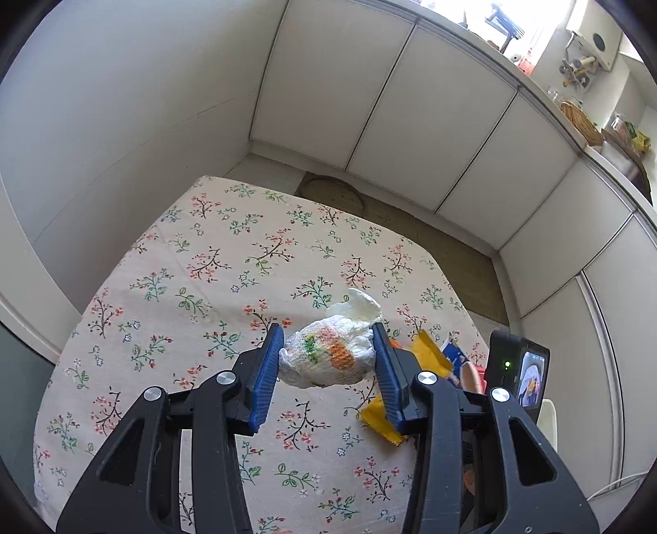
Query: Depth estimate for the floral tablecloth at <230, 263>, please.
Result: Approx. 0.299 m
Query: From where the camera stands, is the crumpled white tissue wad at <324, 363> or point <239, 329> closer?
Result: The crumpled white tissue wad at <324, 363>
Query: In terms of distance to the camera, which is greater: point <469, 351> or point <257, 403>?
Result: Point <469, 351>
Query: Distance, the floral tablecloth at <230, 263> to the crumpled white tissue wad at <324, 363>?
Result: Approx. 0.237 m
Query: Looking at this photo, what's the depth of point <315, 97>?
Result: Approx. 0.703 m
